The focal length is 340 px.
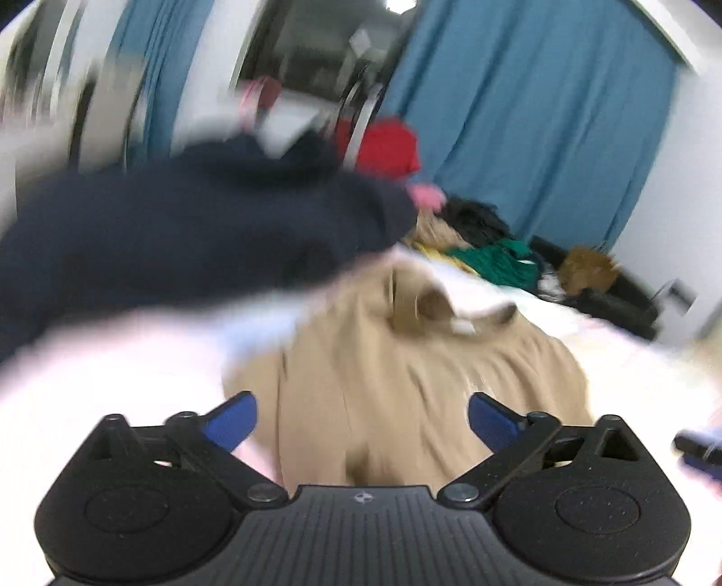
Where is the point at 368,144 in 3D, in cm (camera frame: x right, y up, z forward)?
(1.7, 56.1, 103.6)

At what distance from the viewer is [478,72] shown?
3.793ft

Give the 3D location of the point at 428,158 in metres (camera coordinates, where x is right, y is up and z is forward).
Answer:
(0.285, 0.666, 1.346)

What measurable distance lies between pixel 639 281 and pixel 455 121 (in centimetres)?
133.8

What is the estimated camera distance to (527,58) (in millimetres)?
1113

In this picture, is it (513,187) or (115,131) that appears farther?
(513,187)

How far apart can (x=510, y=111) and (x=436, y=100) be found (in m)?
0.390

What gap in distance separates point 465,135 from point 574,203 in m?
0.800

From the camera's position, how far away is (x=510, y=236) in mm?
1235

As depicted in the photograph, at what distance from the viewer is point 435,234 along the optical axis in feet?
3.701

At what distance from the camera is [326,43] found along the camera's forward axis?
1.240m

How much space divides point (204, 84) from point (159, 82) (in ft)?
0.799

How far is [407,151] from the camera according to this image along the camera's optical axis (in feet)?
3.476

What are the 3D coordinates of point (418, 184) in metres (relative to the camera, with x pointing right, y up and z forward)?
(0.243, 0.553, 1.385)

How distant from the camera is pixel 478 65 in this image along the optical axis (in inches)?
44.68

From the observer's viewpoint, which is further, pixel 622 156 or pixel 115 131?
pixel 622 156

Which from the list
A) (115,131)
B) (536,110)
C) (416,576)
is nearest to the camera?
(416,576)

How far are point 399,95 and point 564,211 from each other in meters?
1.121

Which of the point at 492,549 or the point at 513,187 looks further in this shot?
the point at 513,187

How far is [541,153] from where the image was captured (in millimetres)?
1391

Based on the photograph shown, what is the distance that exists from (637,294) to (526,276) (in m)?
0.877

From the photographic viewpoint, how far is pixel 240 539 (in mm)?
47

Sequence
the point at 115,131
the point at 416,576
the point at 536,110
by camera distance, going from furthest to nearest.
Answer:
the point at 536,110
the point at 115,131
the point at 416,576
